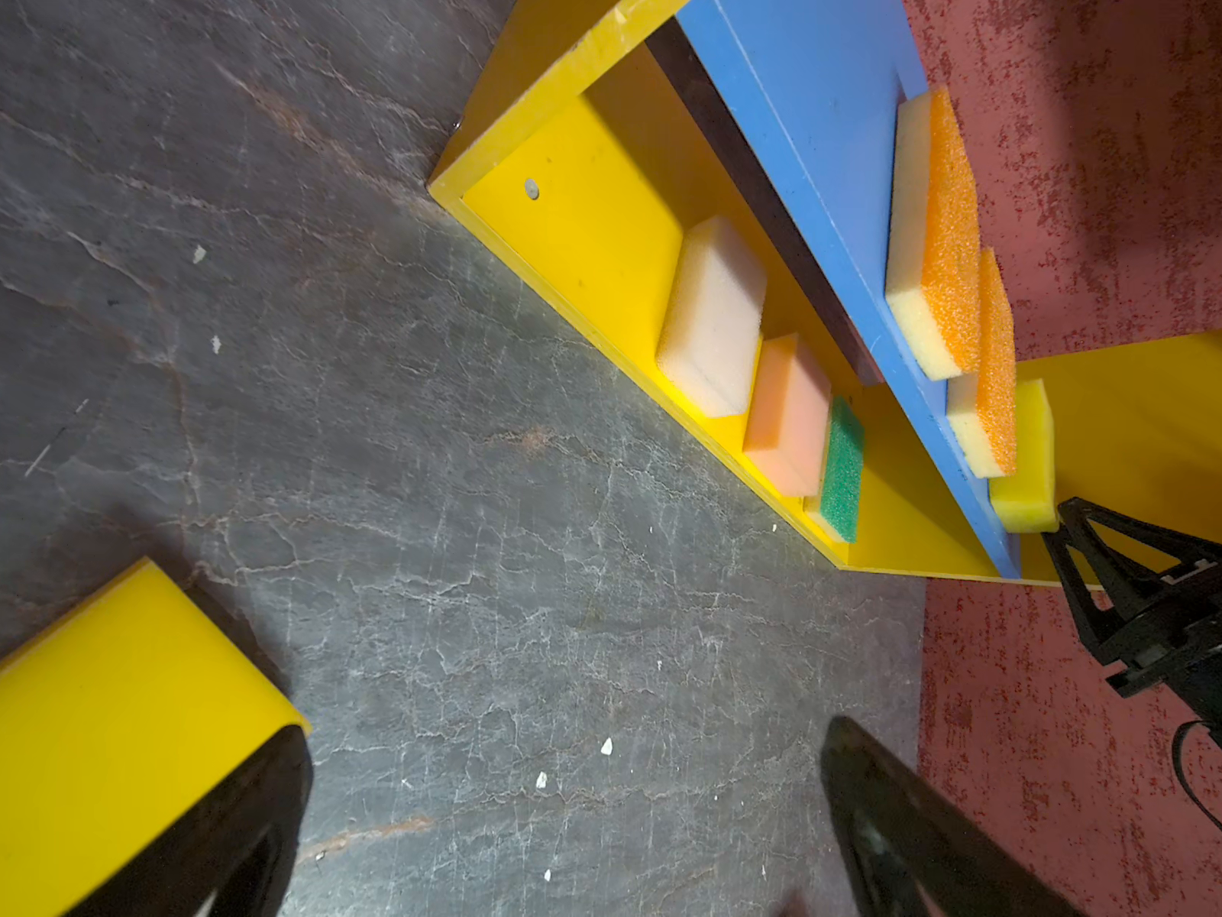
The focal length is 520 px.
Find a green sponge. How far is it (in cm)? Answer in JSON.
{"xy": [834, 504], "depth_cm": 46.4}
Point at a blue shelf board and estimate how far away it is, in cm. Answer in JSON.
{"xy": [813, 68], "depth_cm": 18.7}
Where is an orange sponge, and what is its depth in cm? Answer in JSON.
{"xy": [981, 396], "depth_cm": 28.1}
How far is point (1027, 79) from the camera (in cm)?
38.4
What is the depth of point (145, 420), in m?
0.166
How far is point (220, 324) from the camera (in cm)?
18.2
